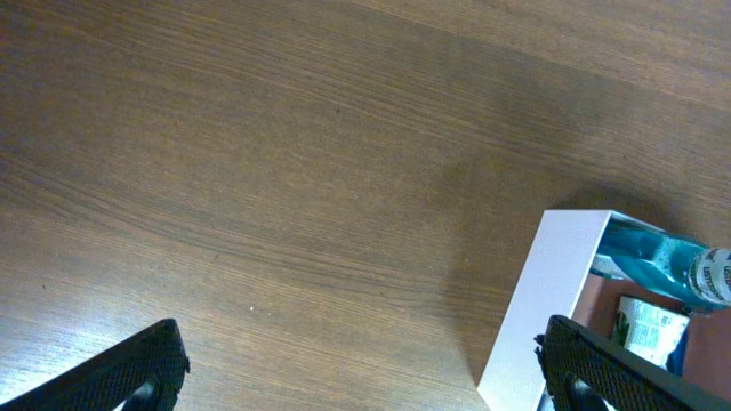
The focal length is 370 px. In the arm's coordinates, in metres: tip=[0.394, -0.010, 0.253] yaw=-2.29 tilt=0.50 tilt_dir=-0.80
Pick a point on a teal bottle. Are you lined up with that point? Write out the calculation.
Teal bottle: pixel (681, 268)
Where the gripper would land: (353, 252)
Gap right in the image ~ 0.199 m
Gap up in the image ~ 0.002 m
Image right, in the arm's axes = (cos(yaw), sin(yaw)) = (cos(-2.29), sin(-2.29)) = (-0.659, -0.752)
Image up, in the arm's axes = (-sin(yaw), cos(yaw)) = (0.752, -0.659)
Move = gap right * image right + gap up * image up = 0.199 * (-0.659, -0.752) + 0.002 * (0.752, -0.659) = (-0.130, -0.151) m
Goal = tip + move = (0.394, -0.010) + (-0.130, -0.151) = (0.264, -0.161) m
Distance to move = sqrt((-0.130)**2 + (-0.151)**2) = 0.199 m
Lined up (within 0.02 m)? 0.199 >= 0.02, so no
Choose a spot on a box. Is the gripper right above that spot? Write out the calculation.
Box: pixel (549, 291)
Where the gripper would land: (353, 252)
Gap right in the image ~ 0.162 m
Gap up in the image ~ -0.027 m
Image right, in the arm's axes = (cos(yaw), sin(yaw)) = (cos(-2.29), sin(-2.29)) = (-0.659, -0.752)
Image up, in the arm's axes = (-sin(yaw), cos(yaw)) = (0.752, -0.659)
Move = gap right * image right + gap up * image up = 0.162 * (-0.659, -0.752) + (-0.027) * (0.752, -0.659) = (-0.127, -0.104) m
Goal = tip + move = (0.394, -0.010) + (-0.127, -0.104) = (0.267, -0.114) m
Distance to move = sqrt((-0.127)**2 + (-0.104)**2) = 0.164 m
Lined up (within 0.02 m)? 0.164 >= 0.02, so no
